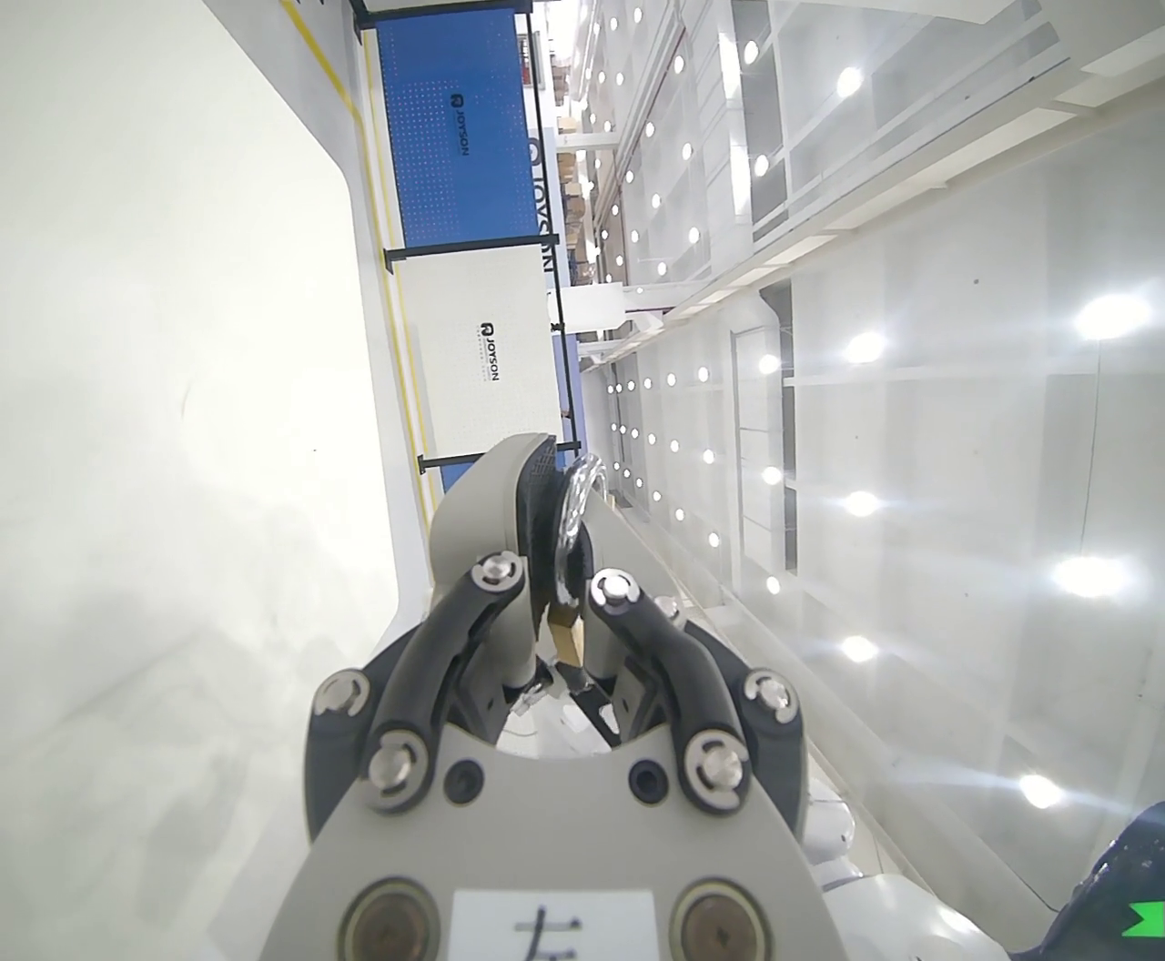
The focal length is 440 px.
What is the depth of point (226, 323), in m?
0.300
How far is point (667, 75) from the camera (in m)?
7.644
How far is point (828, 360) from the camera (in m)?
6.325
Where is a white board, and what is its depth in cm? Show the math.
Position in the image: (475, 308)
Edge pixels: (416, 359), (552, 340)
Size in the image = √((552 - 416)² + (359 - 340)²) = 137 px
Actual size ≈ 91.8 cm
Distance from the camera = focal length × actual size / size in the image = 440 × 91.8 / 137 = 294.8 cm
